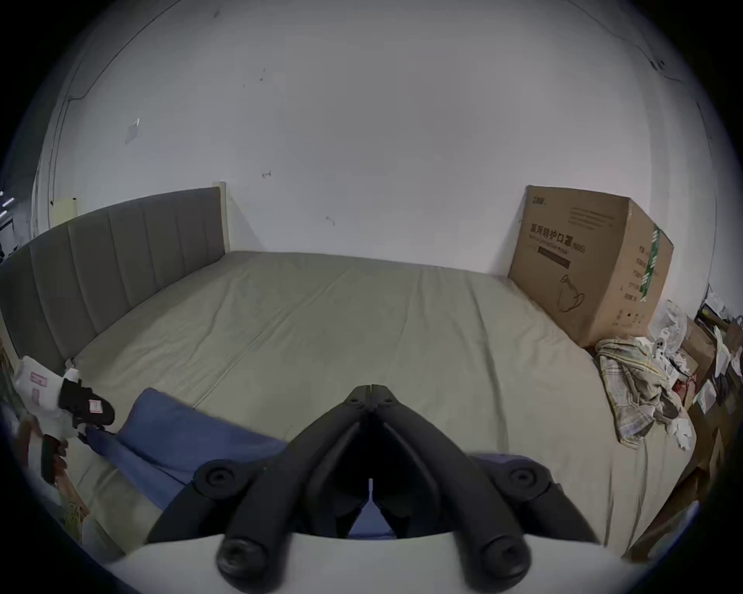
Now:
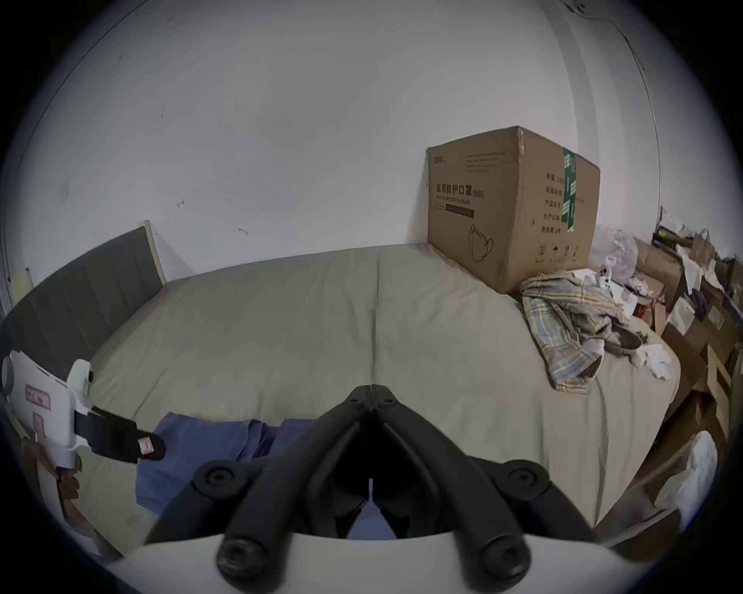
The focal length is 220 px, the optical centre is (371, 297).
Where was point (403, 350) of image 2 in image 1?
[517, 391]
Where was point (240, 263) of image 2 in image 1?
[318, 253]
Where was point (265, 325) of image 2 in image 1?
[370, 334]
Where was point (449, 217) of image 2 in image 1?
[540, 259]
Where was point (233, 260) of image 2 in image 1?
[311, 247]
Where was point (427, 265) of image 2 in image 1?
[516, 304]
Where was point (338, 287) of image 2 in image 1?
[440, 308]
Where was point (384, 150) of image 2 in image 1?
[489, 177]
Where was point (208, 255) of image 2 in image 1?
[284, 235]
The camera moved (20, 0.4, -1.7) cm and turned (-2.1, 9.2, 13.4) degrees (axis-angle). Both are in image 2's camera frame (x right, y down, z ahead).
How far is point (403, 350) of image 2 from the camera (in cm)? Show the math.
Same point in image 1: (517, 391)
Lens distortion: too large to triangulate
Estimated depth ≈ 41.0 cm
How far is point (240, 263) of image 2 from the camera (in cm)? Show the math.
Same point in image 1: (318, 253)
Lens distortion: too large to triangulate
Estimated depth ≈ 98.0 cm
